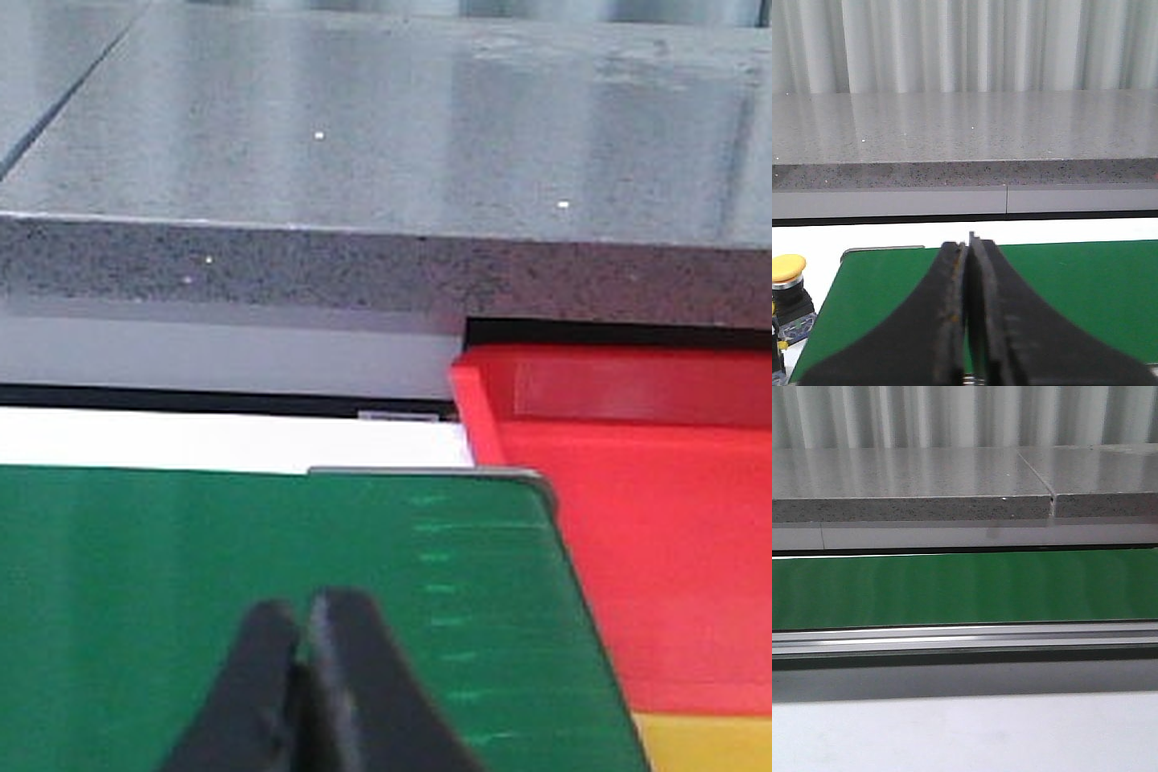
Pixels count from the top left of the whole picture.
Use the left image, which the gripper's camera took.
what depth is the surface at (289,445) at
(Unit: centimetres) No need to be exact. Its depth is about 54 cm.
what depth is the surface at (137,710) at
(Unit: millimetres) It's roughly 279 mm from the lens.
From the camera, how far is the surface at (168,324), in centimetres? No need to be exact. Roughly 55 cm from the viewpoint.
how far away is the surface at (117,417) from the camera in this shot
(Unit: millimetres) It's 550 mm away.
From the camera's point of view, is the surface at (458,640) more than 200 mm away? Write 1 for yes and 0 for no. 1
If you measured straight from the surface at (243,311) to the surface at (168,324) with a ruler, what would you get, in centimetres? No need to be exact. Approximately 3 cm.
